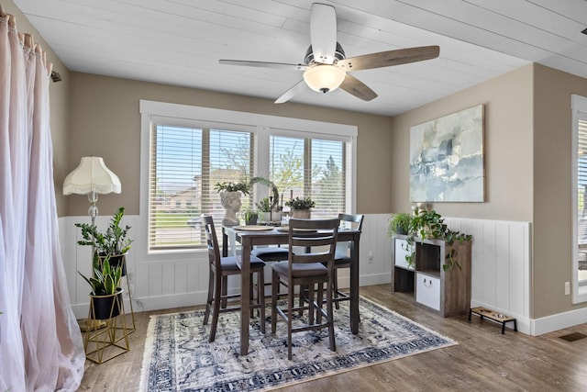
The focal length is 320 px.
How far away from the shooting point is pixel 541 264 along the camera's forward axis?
2930mm

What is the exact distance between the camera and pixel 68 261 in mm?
3105

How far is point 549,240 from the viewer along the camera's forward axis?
297 cm

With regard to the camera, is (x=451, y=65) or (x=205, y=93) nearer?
(x=451, y=65)

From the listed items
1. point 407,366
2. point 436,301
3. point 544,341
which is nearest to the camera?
point 407,366

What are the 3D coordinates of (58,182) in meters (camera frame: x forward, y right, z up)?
(2.91, -2.14, 0.12)

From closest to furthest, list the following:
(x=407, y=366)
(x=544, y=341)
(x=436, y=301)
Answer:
(x=407, y=366) < (x=544, y=341) < (x=436, y=301)

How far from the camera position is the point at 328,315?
2477 millimetres

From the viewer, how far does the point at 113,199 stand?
3.32 metres

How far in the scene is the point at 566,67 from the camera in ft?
9.81

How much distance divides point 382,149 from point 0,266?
14.2ft

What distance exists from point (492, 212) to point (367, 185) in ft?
5.51

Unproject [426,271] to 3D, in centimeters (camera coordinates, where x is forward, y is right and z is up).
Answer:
(370, 154, -87)

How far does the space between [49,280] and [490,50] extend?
368 centimetres

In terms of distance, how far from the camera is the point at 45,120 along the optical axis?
2078 millimetres

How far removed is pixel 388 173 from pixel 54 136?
13.2 ft

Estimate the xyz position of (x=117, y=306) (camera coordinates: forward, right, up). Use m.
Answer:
(2.47, -1.35, -0.85)

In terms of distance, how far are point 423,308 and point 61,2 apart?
4089mm

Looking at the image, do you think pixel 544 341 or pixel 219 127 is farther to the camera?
pixel 219 127

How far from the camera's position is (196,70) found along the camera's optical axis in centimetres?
312

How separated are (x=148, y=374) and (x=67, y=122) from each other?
242 centimetres

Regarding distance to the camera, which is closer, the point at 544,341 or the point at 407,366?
the point at 407,366

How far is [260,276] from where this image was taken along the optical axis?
2.81 metres
